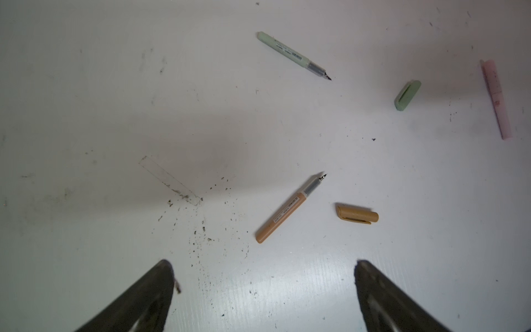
Q1. the move, not forward, that aims the claw at the green pen located at column 297, row 58, in centimeters?
A1. right 4.8, then up 9.7

Q2. Euclidean distance, fingertips → the brown pen located at column 294, row 203, in centimeters? Digits only.
A2. 14.9

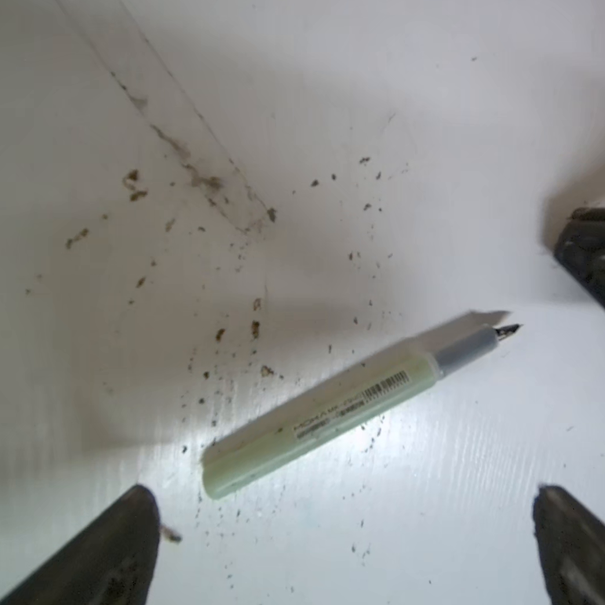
Q3. Euclidean distance, fingertips → the slim pale green pen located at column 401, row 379, in centimeters? Digits only.
A3. 5.1

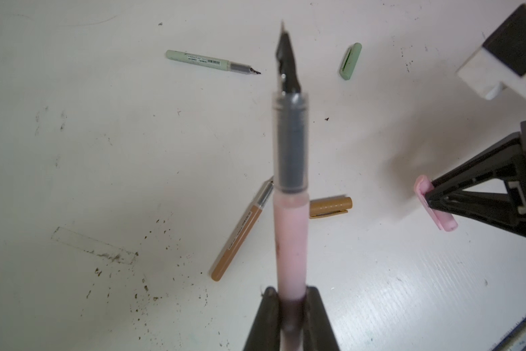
Q4. Euclidean distance, fingertips → the pink pen located at column 291, row 202, in centimeters? Digits only.
A4. 4.7

